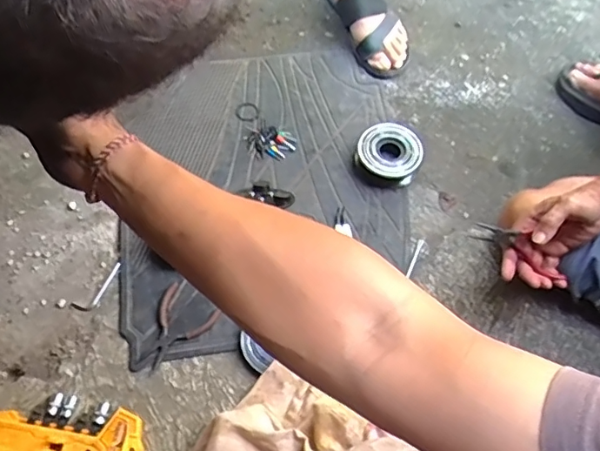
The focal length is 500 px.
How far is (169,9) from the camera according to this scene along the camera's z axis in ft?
0.620

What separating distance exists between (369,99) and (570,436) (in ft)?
2.605

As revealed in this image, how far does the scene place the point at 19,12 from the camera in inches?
6.43

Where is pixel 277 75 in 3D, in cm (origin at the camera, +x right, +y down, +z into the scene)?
(-4.2, -28.6, 95.9)

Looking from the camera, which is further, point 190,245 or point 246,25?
point 246,25

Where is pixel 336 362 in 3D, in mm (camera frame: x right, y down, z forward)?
(23, 83, 306)

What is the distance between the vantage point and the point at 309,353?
1.035ft

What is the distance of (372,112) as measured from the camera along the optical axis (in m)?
0.928

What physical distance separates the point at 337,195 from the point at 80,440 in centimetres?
50.3

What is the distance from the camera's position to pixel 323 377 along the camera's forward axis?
1.039 ft

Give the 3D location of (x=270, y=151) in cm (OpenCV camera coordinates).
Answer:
(-5.1, -12.7, 86.1)

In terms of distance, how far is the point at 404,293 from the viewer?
313 millimetres

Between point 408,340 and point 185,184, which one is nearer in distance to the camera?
point 408,340

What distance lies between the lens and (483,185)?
83.9 cm

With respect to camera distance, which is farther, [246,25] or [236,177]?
[246,25]

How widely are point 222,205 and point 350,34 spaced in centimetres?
75.9

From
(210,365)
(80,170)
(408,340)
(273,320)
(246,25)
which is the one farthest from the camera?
(246,25)

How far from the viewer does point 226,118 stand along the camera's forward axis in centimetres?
90.4

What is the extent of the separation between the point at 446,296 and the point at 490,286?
69 millimetres

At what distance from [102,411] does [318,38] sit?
773 millimetres

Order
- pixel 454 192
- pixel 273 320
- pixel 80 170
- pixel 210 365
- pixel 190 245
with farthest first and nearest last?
pixel 454 192
pixel 210 365
pixel 80 170
pixel 190 245
pixel 273 320

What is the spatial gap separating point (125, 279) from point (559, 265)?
0.611m

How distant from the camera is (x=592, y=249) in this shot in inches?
24.97
